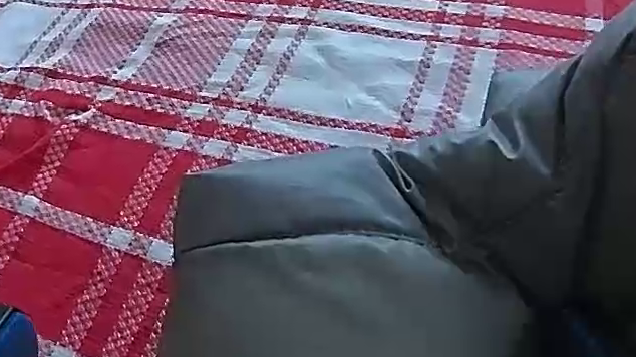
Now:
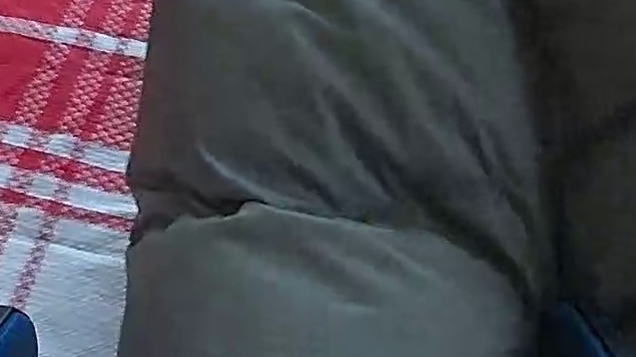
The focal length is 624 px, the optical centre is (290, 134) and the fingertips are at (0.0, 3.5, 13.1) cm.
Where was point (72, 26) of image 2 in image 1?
[128, 227]
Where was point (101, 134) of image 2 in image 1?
out of view
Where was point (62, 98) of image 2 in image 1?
[109, 320]
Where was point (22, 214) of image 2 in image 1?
out of view
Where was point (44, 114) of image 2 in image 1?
[89, 338]
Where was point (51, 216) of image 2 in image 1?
out of view
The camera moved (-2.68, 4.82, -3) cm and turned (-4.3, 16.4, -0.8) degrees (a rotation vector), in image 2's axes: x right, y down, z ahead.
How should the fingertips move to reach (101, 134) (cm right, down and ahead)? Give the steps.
Match in image 1: out of view, so can't triangulate
Depth ≈ 16.4 cm
Right of the camera = (x - centre x) * depth / focal length = (101 - 290) * 16.4 / 624 = -5.0 cm
Down from the camera = (y - centre y) * depth / focal length = (134 - 134) * 16.4 / 624 = 0.0 cm
Offset = (right, down, depth) - fingertips = (-5.0, 0.0, 16.4) - (0.0, 3.5, 13.1) = (-5.0, -3.5, 3.3) cm
Between the fingers? no
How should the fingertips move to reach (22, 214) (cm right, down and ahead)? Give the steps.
Match in image 1: out of view, so can't triangulate
Depth ≈ 14.7 cm
Right of the camera ≈ -6.8 cm
Down from the camera ≈ 2.0 cm
Offset = (right, down, depth) - fingertips = (-6.8, 2.0, 14.7) - (0.0, 3.5, 13.1) = (-6.8, -1.5, 1.6) cm
Between the fingers? no
